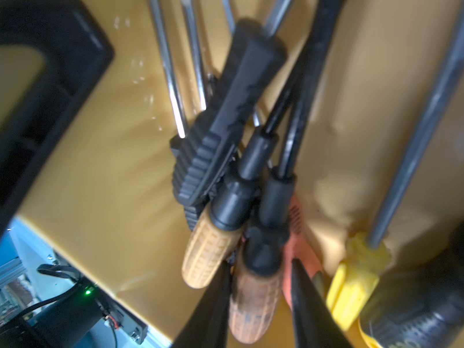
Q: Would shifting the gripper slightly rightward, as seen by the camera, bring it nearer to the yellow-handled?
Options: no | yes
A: yes
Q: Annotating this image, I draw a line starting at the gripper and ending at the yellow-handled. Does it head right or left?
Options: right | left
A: right
